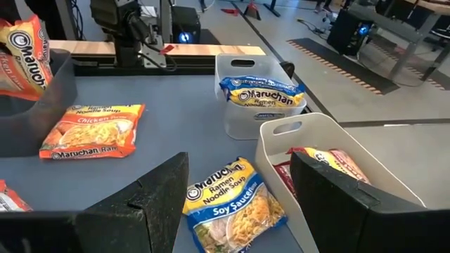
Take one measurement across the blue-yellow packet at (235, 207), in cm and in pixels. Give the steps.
Physical span ≈ 11.1 cm
Edges: (192, 233), (267, 189)
Span in the image = √((267 − 192)² + (233 − 189)²) = 87 px
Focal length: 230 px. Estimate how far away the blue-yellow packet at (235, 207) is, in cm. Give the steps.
Depth = focal length × physical span / span in the image = 230 × 11.1 / 87 = 29.3 cm
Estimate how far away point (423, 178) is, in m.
1.479
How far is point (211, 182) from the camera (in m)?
0.309
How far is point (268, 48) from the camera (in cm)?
278.5
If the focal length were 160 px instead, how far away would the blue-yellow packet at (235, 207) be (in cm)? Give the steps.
Depth = focal length × physical span / span in the image = 160 × 11.1 / 87 = 20.4 cm
